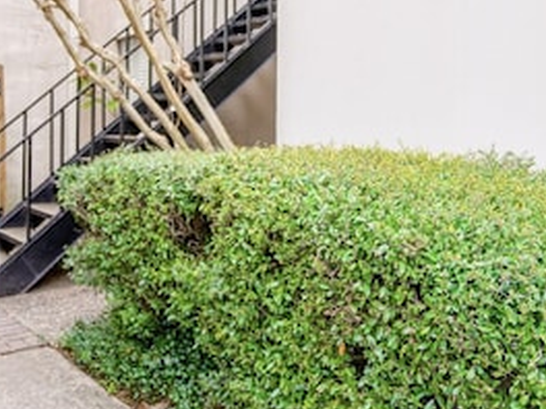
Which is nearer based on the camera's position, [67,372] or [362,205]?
[362,205]

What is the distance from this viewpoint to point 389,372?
7.17 feet

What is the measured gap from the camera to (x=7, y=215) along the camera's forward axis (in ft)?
22.3

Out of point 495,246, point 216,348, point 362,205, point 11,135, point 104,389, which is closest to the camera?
point 495,246

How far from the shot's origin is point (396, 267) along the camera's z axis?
6.89 ft

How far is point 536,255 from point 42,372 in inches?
117

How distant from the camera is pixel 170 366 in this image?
3573 mm

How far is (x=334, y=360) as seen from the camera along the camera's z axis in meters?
2.41

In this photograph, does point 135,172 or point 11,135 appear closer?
point 135,172

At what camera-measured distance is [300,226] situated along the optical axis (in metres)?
2.46

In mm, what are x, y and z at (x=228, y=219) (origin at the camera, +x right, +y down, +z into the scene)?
(-183, 57, 2838)

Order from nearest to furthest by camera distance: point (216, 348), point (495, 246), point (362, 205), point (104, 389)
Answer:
point (495, 246)
point (362, 205)
point (216, 348)
point (104, 389)

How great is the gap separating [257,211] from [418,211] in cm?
65

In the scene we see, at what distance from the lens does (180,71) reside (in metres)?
4.85

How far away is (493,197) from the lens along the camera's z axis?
247cm

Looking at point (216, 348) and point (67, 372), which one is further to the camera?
point (67, 372)

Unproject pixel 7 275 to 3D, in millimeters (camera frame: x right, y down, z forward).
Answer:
(-2134, 561, 5597)

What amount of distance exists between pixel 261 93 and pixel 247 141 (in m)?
0.53

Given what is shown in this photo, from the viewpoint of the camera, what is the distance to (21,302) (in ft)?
17.8

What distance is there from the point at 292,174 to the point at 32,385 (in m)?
2.01

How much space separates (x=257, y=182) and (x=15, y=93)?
18.7 ft

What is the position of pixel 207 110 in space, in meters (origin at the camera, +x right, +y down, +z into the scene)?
(-0.48, -0.70, 5.08)

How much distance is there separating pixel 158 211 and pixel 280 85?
1811mm
